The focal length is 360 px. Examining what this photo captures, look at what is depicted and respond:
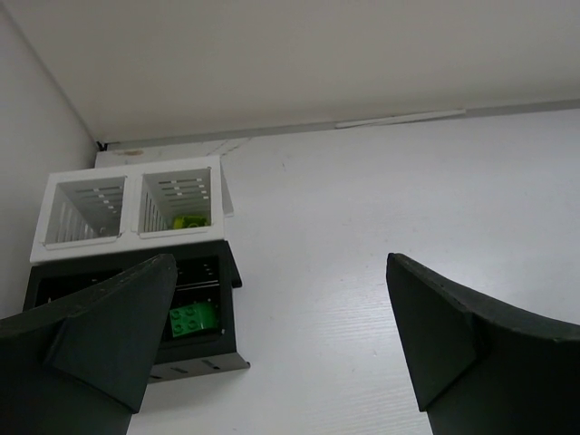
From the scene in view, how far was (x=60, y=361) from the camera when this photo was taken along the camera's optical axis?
7.8 centimetres

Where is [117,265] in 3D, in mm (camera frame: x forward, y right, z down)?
(335, -166, 41)

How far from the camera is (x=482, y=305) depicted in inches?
3.44

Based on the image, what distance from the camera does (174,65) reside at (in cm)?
48.5

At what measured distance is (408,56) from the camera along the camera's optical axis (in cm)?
52.6

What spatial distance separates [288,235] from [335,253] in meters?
0.070

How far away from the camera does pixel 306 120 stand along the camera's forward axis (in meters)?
0.614

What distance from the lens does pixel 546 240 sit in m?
0.503

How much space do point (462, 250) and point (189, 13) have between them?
1.544 feet

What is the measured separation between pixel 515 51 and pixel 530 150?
16.0cm

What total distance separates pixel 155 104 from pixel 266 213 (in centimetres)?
24.1

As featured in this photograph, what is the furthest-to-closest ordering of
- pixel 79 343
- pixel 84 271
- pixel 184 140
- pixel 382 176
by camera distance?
pixel 184 140 > pixel 382 176 > pixel 84 271 > pixel 79 343

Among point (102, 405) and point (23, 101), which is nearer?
point (102, 405)

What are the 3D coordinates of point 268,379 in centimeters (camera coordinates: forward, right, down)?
(41.1, -2.8, 18.2)

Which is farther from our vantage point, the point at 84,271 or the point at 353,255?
the point at 353,255

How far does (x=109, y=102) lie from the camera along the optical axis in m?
0.523

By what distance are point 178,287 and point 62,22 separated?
1.121 feet

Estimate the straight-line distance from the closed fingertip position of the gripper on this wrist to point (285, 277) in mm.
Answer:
326

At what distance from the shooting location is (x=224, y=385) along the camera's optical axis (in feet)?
1.335

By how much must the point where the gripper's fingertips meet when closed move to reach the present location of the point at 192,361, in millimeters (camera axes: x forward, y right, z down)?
(159, -82, 105)

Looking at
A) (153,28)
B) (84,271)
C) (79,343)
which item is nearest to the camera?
(79,343)

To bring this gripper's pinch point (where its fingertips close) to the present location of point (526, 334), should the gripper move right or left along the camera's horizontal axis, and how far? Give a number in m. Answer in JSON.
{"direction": "right", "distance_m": 0.048}

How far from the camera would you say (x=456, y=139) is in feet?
1.939

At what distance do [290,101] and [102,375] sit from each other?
0.534 metres

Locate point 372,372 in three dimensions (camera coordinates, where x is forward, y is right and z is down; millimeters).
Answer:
(417, 95, 176)

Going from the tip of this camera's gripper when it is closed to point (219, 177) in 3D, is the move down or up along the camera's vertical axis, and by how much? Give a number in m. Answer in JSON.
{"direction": "up", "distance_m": 0.066}

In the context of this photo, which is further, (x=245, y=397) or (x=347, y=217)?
(x=347, y=217)
